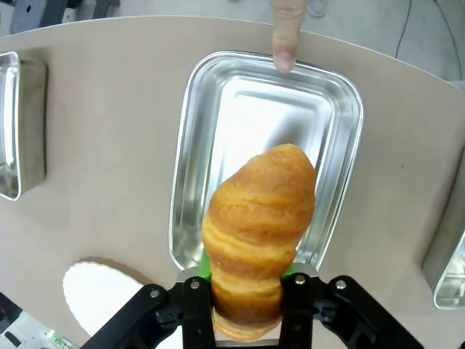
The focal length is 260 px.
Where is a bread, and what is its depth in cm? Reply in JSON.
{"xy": [257, 218], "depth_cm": 9.8}
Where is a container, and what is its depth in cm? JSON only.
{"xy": [23, 74], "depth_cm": 20.9}
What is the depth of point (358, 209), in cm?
23.5
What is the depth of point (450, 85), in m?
0.18
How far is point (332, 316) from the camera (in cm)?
9.6
